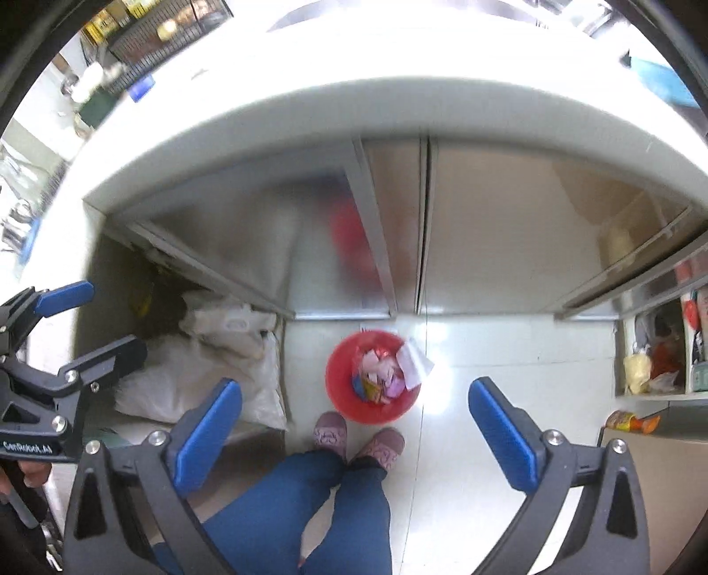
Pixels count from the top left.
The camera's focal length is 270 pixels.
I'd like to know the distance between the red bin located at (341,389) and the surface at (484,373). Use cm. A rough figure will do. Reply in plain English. The surface at (484,373) lies at a distance from the red bin located at (341,389) of about 45 cm.
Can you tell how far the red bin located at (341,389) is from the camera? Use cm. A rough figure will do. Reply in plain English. In this image, the depth of the red bin located at (341,389) is roughly 66 cm.
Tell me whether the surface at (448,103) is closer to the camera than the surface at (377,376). yes
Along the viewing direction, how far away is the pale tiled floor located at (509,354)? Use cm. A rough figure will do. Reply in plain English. The picture puts the pale tiled floor located at (509,354) at a depth of 75 cm.
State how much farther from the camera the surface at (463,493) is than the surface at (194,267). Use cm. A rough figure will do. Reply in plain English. The additional distance from the camera to the surface at (463,493), beyond the surface at (194,267), is 25 cm.
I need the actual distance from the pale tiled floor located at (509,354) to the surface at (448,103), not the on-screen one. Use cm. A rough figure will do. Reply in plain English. In the real scene, the pale tiled floor located at (509,354) and the surface at (448,103) are separated by 82 cm, point to point.
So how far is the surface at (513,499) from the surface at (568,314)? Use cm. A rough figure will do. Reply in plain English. Straight-line distance, the surface at (513,499) to the surface at (568,314): 66 cm.
